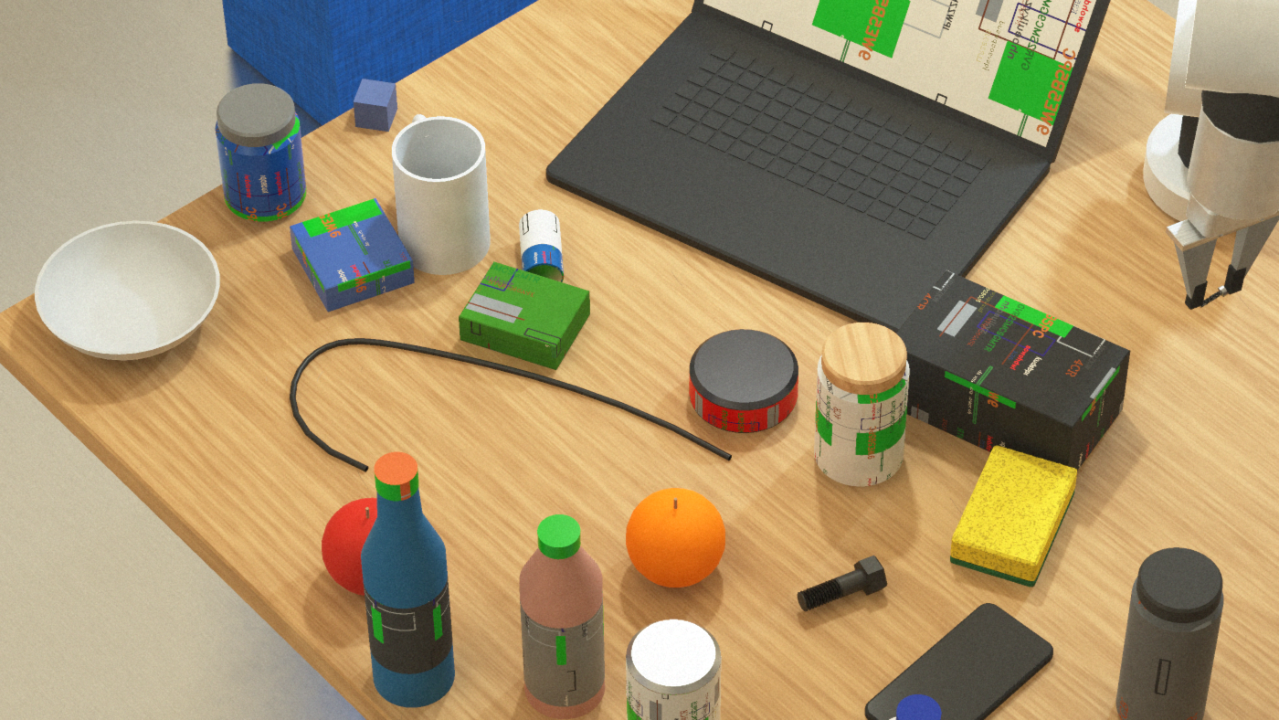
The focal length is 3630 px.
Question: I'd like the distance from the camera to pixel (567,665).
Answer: 2.58 m

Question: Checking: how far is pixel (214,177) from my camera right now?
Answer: 4.04 m

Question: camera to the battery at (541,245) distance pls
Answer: 2.91 m

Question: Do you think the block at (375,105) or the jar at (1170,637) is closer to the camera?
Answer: the jar

